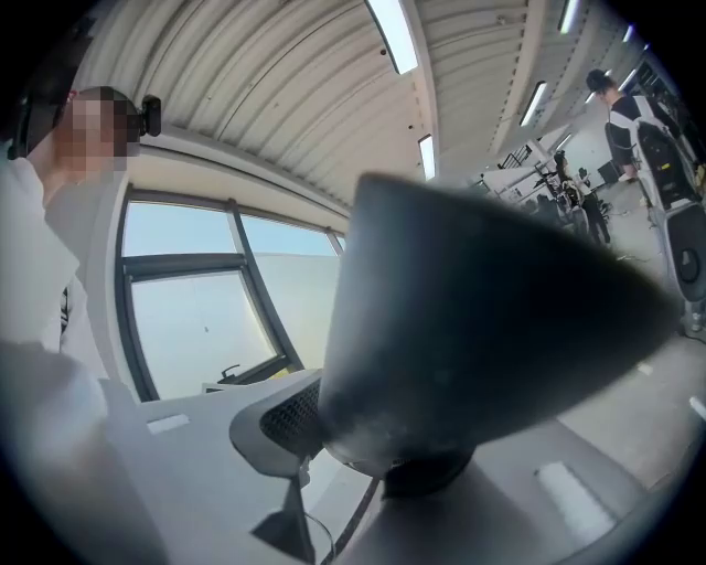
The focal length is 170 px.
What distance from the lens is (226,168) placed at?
39.30 inches

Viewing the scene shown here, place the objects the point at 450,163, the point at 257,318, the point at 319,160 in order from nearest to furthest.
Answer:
the point at 257,318
the point at 319,160
the point at 450,163

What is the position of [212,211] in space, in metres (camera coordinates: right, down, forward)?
(-1.231, -0.684, 1.133)

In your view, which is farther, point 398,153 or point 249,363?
point 398,153

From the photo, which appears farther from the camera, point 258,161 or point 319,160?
point 319,160

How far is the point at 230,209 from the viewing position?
1.217 meters

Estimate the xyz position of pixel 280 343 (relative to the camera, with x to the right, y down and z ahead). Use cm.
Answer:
(-50.6, 38.5, 109.3)

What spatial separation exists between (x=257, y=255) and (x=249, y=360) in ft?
2.943

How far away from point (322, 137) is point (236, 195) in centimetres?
105.6

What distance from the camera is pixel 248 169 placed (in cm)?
116.3

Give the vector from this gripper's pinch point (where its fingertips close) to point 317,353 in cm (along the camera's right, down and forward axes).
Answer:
(-30.3, 51.1, 128.2)

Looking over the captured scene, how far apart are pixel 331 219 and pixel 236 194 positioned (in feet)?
4.898

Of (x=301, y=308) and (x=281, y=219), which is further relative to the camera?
(x=281, y=219)

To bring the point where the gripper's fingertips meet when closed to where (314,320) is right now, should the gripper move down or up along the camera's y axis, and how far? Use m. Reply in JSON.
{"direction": "down", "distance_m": 0.250}

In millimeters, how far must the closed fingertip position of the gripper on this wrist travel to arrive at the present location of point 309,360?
1342

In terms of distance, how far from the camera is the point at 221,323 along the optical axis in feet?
2.851

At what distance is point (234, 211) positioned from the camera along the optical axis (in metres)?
1.220

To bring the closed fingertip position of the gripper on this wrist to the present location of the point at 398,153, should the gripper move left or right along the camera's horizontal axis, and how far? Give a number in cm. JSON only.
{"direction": "right", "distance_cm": 69.7}

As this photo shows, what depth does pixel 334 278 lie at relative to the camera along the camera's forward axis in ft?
7.300

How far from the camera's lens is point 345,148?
1642 mm

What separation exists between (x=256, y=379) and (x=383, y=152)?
9.364 ft

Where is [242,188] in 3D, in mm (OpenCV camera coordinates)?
(-997, -913, 1212)

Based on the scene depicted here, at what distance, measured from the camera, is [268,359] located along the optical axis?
1.018m

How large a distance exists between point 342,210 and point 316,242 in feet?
2.573

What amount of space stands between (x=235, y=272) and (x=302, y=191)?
128.7 centimetres

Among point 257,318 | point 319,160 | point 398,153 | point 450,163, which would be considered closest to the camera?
point 257,318

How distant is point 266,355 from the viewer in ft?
3.350
